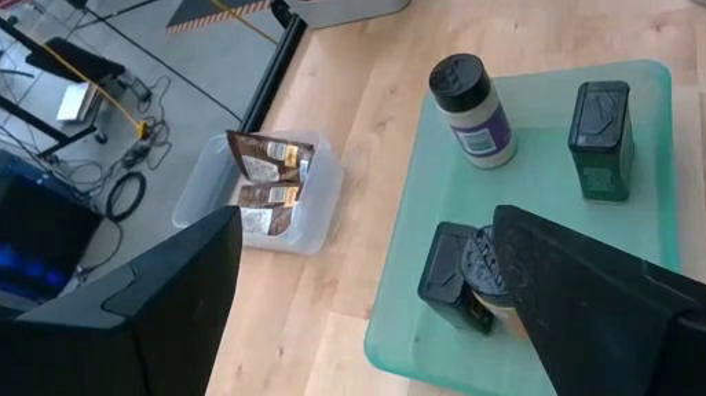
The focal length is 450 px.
**Question:** To land on the dark lid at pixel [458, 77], should the tray at pixel [476, 363] move up or down on screen?
**Answer:** up

**Question:** Judging by the picture, is the gripper right of the dark lid or left of it?
**Answer:** left

**Question:** which way from the gripper is the tray at pixel [476, 363] in the image, left or right?
**Answer:** right

**Question:** i'm wondering: would 20 cm forward take the fingertips past the dark lid? Write 1 for yes and 0 for no.
**Answer:** 0

